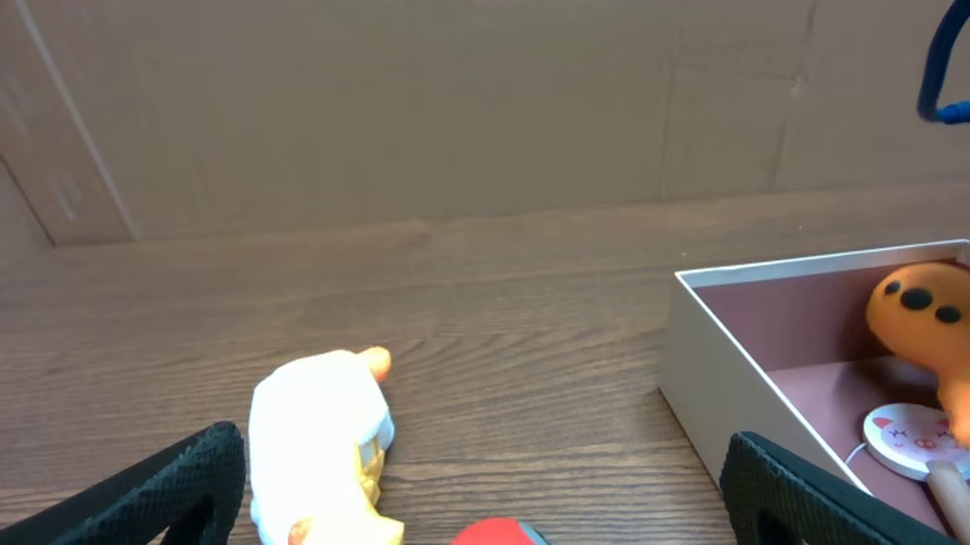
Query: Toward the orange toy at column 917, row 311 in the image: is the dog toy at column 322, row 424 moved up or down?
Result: up
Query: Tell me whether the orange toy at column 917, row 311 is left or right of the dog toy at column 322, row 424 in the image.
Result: right
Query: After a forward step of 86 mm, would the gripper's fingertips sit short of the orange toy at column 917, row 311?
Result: yep
